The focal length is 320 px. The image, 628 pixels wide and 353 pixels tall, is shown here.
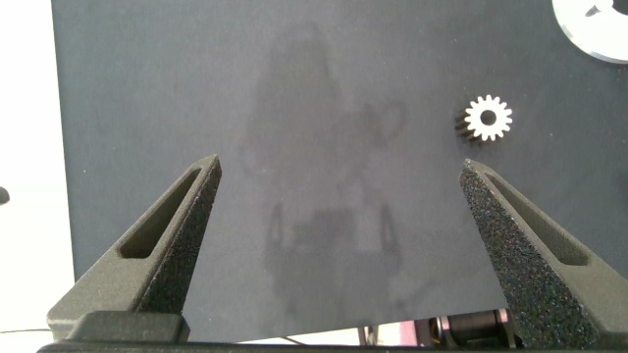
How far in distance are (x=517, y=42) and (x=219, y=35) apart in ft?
1.005

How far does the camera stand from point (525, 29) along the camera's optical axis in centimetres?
32.2

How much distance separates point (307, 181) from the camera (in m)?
0.317

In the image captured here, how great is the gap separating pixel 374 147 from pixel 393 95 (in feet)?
0.186

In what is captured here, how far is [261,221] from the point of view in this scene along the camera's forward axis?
316 millimetres

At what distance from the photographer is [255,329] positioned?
30.8 cm

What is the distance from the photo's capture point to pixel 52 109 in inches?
13.00

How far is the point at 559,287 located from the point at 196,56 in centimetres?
34.8

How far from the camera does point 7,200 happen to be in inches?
12.78

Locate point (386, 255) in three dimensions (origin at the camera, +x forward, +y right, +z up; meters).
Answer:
(0.309, 0.070, -0.077)

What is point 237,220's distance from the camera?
31.7 centimetres

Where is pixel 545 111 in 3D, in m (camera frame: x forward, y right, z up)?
(0.314, 0.230, 0.065)

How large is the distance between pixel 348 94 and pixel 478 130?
0.126 meters

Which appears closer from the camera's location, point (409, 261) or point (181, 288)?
point (181, 288)

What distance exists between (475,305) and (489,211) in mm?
248

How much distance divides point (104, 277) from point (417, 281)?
28.9 cm

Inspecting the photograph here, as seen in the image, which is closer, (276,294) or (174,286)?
(174,286)

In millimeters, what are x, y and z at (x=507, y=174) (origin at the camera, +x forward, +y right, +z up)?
(311, 190, 2)

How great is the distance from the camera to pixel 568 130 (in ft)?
1.023

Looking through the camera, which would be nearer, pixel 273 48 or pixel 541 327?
pixel 541 327

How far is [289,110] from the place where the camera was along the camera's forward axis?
0.323 meters
